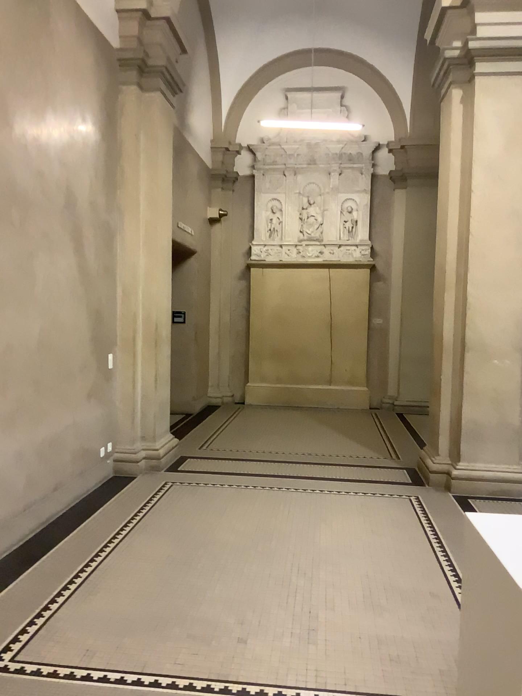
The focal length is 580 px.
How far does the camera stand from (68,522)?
4.35m

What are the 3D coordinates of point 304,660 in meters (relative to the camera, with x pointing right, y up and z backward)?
(0.21, -1.52, -2.73)

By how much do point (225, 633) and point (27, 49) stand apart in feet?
13.0

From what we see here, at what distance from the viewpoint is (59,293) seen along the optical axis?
15.2 feet

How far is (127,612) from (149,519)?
1.35m

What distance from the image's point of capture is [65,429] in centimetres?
481

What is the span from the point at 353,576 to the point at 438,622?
2.05 ft

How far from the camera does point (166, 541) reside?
4.05 meters

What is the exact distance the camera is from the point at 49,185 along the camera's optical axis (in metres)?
4.43

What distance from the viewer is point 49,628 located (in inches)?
116

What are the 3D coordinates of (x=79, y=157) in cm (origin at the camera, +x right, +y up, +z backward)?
(-156, 158, -498)

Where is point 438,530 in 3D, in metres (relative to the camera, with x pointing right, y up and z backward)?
(1.35, -1.44, -4.37)

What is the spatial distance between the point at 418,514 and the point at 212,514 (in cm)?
169

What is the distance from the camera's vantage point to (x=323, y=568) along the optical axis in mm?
3695

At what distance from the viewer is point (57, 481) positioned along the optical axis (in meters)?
4.68

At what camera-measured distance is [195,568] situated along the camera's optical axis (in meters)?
3.64
